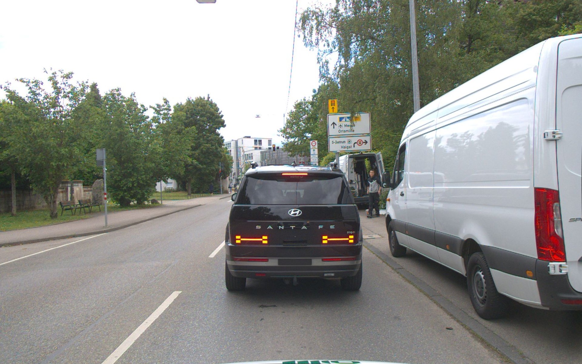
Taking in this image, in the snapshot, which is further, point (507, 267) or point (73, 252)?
point (73, 252)

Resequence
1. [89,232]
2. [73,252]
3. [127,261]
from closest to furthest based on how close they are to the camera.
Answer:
1. [127,261]
2. [73,252]
3. [89,232]

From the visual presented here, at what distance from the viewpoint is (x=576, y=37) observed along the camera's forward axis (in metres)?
4.06

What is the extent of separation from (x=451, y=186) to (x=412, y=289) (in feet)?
5.36

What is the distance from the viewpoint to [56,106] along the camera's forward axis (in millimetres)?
21551

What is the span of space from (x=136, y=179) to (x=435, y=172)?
27.9 metres

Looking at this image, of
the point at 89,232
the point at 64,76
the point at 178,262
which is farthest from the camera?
the point at 64,76

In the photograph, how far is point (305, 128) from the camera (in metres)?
63.7

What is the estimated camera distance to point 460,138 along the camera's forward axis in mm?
5980

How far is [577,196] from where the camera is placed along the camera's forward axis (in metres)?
3.90

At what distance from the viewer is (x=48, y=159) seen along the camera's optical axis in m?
21.5

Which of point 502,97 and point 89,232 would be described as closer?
point 502,97

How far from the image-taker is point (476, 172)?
5.44 m

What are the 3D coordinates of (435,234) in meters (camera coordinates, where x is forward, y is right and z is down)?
(7.10, 2.02, 0.77)

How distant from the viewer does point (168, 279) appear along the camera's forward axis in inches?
301

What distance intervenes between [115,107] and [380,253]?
2552cm

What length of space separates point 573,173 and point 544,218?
415mm

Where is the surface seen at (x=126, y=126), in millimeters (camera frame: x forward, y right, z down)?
(31336, -10826, -3229)

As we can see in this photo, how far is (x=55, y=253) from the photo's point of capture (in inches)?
480

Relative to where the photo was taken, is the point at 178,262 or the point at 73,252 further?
the point at 73,252

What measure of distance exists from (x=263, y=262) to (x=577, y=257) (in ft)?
11.1

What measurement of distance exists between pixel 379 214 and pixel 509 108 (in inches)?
569

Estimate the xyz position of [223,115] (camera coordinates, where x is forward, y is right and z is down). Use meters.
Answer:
(59.98, -8.83, -7.42)
